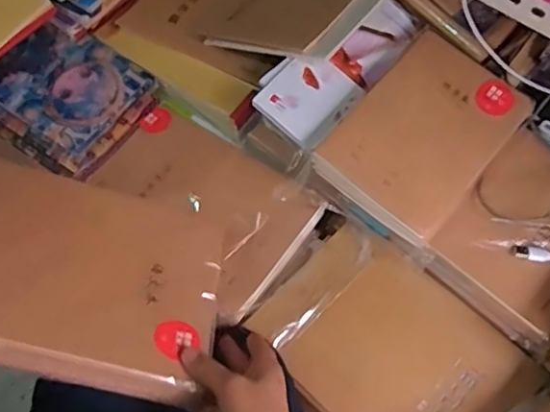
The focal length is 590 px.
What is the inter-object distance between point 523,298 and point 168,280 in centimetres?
34.7

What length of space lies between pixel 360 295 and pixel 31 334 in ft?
1.105

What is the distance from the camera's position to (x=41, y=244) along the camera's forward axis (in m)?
0.507

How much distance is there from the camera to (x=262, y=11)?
78.7cm

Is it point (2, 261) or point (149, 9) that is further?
point (149, 9)

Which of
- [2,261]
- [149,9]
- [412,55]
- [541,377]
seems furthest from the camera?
[149,9]

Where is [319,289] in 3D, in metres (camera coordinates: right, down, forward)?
(0.049, 0.092, 0.640)

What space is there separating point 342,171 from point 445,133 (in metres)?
0.120

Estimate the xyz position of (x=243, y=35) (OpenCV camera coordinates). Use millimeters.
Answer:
(-41, -221, 771)

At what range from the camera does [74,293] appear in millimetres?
492

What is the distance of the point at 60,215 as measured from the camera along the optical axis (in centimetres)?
53.1

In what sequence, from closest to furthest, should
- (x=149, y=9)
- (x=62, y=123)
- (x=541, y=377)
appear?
(x=541, y=377)
(x=62, y=123)
(x=149, y=9)

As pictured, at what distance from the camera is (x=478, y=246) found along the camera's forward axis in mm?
612

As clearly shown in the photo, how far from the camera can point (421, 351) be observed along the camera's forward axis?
0.605m

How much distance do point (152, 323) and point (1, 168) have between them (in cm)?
20.5

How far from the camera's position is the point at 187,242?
1.832ft

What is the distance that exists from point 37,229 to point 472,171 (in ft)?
1.411

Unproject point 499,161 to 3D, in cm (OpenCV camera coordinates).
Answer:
(24.8, -4.8, 66.1)

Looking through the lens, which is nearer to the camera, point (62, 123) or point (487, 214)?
point (487, 214)

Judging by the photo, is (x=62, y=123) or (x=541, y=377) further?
(x=62, y=123)

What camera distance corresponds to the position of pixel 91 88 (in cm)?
76.2

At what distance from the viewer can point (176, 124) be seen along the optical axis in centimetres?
74.0

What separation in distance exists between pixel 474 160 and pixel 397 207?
0.097 metres
